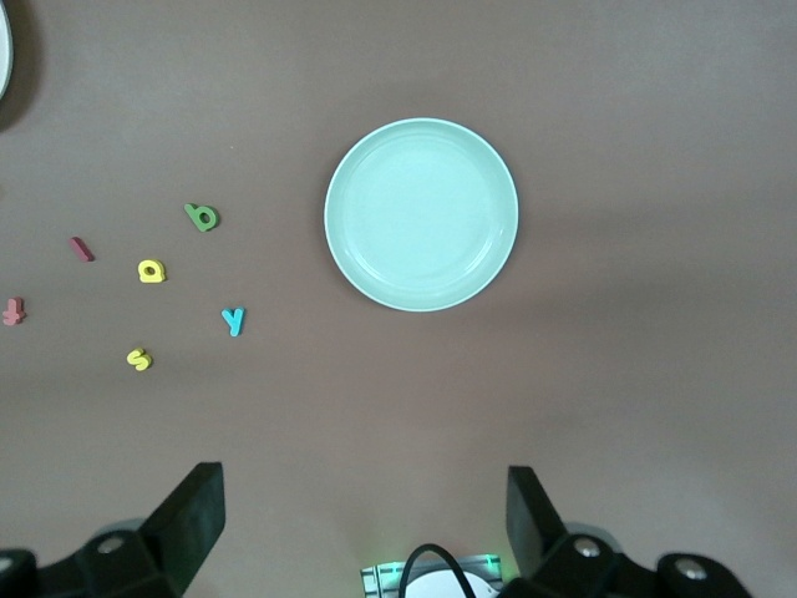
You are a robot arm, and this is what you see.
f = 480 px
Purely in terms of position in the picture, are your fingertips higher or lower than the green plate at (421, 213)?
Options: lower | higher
lower
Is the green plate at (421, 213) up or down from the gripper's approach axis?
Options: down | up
up
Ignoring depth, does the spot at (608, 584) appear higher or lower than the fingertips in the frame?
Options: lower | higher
lower
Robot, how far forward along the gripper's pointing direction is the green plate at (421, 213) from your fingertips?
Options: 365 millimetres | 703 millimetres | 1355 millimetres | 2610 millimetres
365 millimetres
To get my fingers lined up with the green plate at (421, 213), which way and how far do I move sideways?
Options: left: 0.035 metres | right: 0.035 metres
right: 0.035 metres
